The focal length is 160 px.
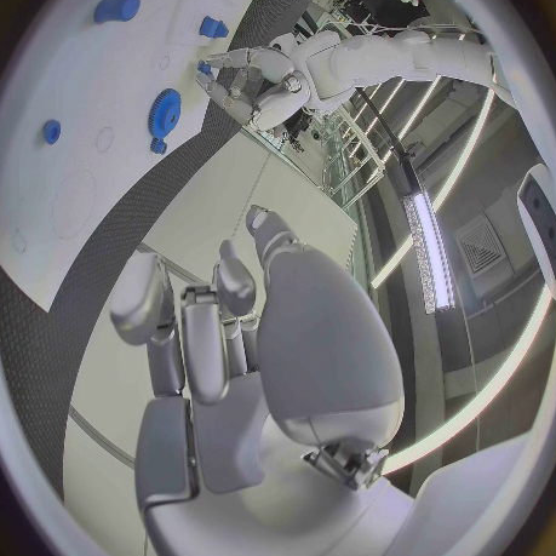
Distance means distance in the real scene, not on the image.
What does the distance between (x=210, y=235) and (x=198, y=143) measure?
48.5 centimetres

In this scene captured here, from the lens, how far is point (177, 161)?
27.0 centimetres

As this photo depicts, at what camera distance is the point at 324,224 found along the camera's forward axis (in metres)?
1.00

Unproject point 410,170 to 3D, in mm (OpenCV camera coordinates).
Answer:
(505, -324, 448)

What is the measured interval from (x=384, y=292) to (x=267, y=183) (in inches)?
68.44

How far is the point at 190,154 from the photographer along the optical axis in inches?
12.32

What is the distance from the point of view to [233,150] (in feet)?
2.46

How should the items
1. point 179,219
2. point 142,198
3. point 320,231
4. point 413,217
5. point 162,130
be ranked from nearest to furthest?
point 162,130, point 142,198, point 413,217, point 179,219, point 320,231

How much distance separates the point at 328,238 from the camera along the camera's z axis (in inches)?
40.60

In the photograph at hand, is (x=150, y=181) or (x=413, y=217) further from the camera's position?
(x=413, y=217)

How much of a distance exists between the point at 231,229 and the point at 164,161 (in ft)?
1.93

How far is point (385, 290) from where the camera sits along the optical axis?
1.75 metres

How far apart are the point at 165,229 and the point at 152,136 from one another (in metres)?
0.65

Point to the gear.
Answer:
[165, 108]

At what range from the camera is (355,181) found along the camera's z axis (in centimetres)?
197.3

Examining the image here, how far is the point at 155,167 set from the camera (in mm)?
207

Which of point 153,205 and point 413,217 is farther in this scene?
point 413,217

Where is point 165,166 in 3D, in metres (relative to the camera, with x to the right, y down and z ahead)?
(-0.212, -0.167, 0.235)
